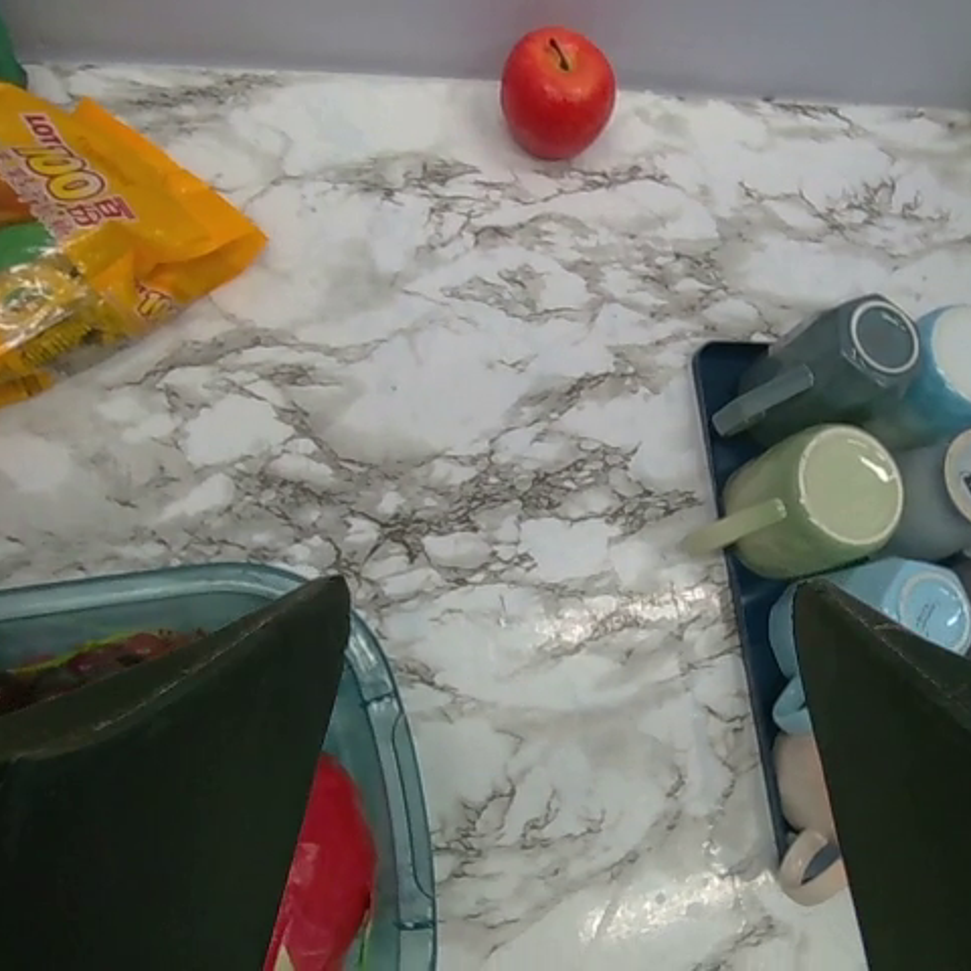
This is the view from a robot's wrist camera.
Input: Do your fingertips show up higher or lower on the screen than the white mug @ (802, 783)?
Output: higher
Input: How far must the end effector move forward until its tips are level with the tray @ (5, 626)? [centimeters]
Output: 9.2 centimeters
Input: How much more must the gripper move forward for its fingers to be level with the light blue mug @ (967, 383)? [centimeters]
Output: 30.2 centimeters
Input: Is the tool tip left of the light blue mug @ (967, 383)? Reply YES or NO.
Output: YES
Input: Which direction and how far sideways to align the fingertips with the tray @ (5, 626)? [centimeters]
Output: left by 25.1 centimeters
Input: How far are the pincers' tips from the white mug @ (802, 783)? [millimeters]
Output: 365 millimeters
